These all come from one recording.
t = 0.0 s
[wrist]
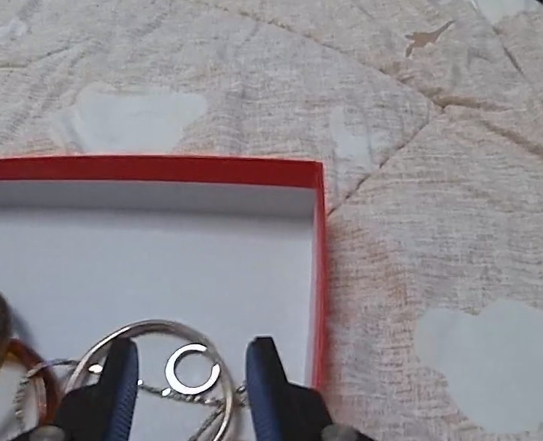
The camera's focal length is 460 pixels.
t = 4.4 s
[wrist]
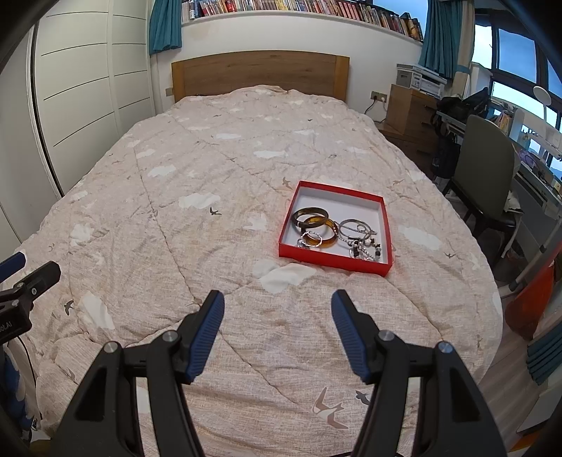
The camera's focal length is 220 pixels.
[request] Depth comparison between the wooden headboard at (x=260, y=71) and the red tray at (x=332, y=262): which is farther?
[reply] The wooden headboard
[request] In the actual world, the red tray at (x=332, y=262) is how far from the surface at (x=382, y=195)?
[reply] ~12.0 inches
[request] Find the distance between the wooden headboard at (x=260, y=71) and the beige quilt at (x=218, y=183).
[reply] ~60.6 inches
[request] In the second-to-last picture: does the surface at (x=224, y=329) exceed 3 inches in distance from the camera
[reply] Yep
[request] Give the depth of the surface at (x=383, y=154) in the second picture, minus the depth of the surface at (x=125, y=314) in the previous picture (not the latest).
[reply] 21.4 inches
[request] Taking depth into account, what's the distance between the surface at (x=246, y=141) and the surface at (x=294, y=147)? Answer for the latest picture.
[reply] ~7.6 inches
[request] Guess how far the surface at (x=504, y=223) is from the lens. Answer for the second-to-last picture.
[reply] ~8.4 inches
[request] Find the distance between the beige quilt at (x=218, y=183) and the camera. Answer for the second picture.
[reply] ~21.5 inches
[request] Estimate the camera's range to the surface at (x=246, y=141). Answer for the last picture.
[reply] ~31.1 inches
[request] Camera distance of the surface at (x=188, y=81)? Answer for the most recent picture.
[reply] ~57.2 inches
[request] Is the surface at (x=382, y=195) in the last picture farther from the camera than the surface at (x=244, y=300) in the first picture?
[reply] Yep
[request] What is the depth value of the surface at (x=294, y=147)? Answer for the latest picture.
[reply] ~29.9 inches
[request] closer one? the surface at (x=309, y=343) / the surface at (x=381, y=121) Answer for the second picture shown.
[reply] The surface at (x=309, y=343)
